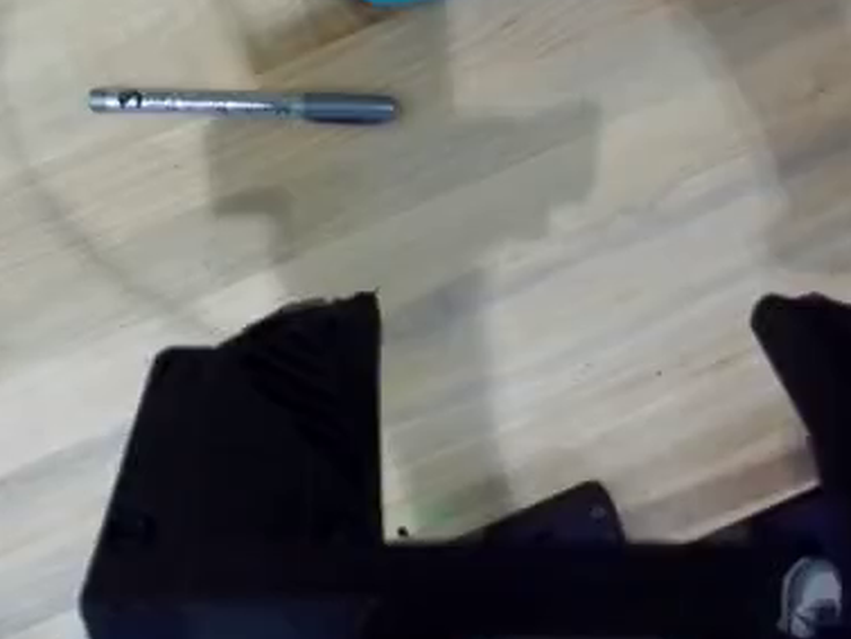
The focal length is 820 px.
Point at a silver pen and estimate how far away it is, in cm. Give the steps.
Pixel: (337, 109)
Opposite edges: (89, 102), (398, 109)
Apparent span = √((398 - 89)² + (109 - 102)²) = 309 px
True span ≈ 14.4 cm
Distance = focal length × true span / apparent span = 820 × 14.4 / 309 = 38.2 cm
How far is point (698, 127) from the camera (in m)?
0.431
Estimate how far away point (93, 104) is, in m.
0.380
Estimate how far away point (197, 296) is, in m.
0.419
